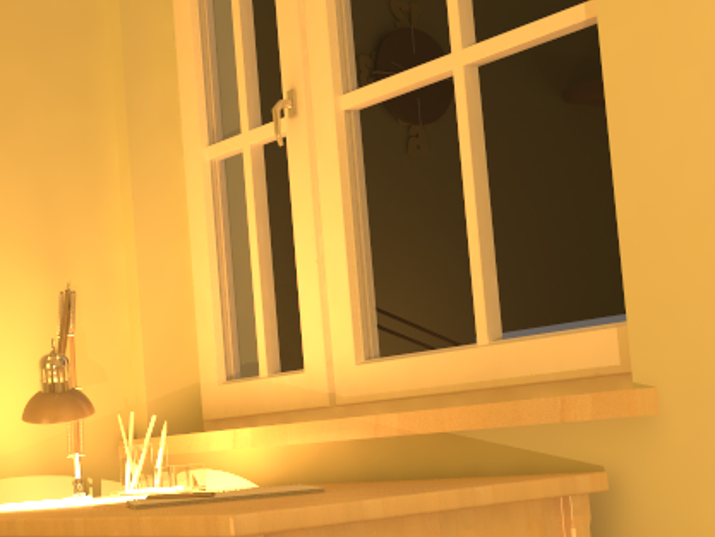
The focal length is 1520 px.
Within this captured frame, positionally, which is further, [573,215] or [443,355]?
[443,355]

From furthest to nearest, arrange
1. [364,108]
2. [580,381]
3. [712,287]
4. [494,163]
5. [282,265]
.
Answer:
[282,265]
[364,108]
[494,163]
[580,381]
[712,287]

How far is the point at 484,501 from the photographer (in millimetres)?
2133

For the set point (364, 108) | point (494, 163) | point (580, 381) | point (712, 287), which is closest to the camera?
point (712, 287)

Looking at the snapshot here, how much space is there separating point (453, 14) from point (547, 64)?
0.26 m

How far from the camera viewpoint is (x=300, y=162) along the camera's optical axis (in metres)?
3.21

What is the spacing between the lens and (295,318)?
327cm

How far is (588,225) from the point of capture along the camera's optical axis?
2580 mm

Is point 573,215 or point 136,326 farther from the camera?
point 136,326

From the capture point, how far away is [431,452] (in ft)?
8.75

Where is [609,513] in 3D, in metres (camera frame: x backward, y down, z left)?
(-2.33, 0.38, -0.39)

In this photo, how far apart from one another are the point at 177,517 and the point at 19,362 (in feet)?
4.81

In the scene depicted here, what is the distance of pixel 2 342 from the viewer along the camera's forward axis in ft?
11.0

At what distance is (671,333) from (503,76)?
709 millimetres

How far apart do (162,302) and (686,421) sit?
163 cm

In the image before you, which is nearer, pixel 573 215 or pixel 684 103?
pixel 684 103

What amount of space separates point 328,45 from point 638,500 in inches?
49.8

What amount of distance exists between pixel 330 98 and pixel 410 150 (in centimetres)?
26

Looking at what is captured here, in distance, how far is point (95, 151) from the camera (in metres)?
3.54

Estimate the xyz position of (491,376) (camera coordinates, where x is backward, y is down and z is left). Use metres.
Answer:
(-2.73, 0.19, -0.24)

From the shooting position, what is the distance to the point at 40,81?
348cm

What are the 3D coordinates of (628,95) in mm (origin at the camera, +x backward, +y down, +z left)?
(-2304, -262, -410)

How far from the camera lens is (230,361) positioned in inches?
137
